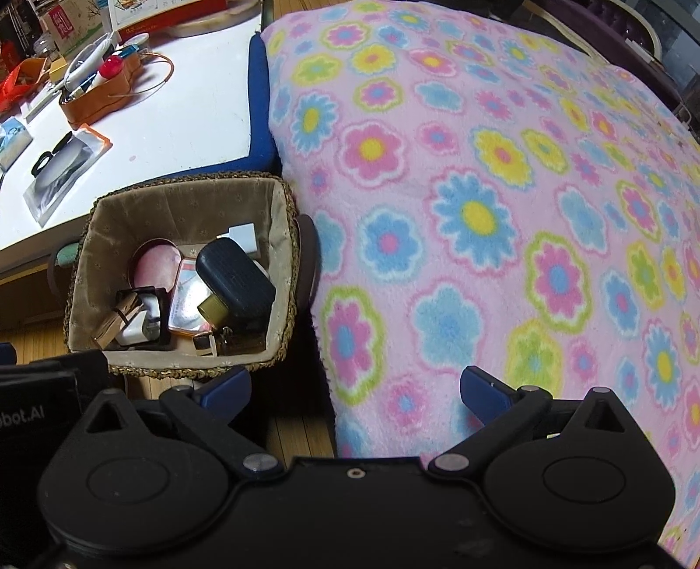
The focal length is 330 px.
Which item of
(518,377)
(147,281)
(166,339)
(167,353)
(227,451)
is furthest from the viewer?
(147,281)

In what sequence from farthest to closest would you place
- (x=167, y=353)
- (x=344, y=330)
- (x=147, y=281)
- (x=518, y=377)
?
1. (x=147, y=281)
2. (x=167, y=353)
3. (x=344, y=330)
4. (x=518, y=377)

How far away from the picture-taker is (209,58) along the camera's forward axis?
428mm

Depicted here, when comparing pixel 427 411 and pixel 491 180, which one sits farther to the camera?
pixel 491 180

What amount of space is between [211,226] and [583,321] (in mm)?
375

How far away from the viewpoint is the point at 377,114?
0.265 meters

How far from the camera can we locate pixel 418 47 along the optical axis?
0.317 metres

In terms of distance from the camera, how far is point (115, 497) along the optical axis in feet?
0.121

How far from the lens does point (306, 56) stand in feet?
1.068

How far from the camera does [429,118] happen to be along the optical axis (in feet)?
0.845

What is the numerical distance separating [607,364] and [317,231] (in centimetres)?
25.9

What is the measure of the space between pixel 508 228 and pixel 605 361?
13.1 cm

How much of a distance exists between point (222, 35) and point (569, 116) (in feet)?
2.084

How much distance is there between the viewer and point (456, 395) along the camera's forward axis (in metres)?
0.192

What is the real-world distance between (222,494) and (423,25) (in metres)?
0.526

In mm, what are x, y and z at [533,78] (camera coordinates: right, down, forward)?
(251, -304, 346)

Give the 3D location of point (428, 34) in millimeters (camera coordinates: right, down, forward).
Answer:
(95, -349, 338)

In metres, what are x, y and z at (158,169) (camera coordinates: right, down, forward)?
(-0.249, -0.149, 0.329)

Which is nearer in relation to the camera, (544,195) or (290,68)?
(544,195)

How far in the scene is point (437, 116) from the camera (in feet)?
0.849

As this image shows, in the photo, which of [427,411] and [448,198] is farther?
[448,198]

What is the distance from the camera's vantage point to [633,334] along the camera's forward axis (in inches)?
7.98

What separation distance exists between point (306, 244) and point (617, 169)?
0.367 metres
